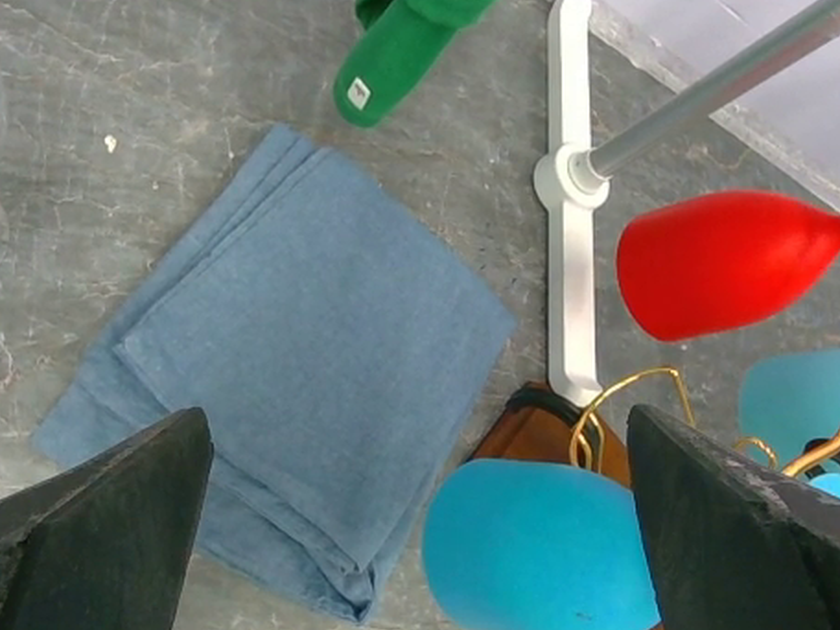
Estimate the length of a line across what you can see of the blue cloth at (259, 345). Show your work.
Real size ≈ 20.4 cm
Endpoints: (149, 276), (443, 462)
Size in the image = √((443 - 149)² + (462 - 276)²) = 348 px
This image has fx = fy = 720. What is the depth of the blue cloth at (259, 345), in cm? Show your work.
Depth = focal length · real size / size in the image = 720 · 20.4 / 348 = 42.2 cm
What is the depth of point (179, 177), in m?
0.43
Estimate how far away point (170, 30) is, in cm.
45.4
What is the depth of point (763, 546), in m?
0.09
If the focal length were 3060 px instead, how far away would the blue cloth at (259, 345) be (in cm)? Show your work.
Depth = focal length · real size / size in the image = 3060 · 20.4 / 348 = 179.4 cm
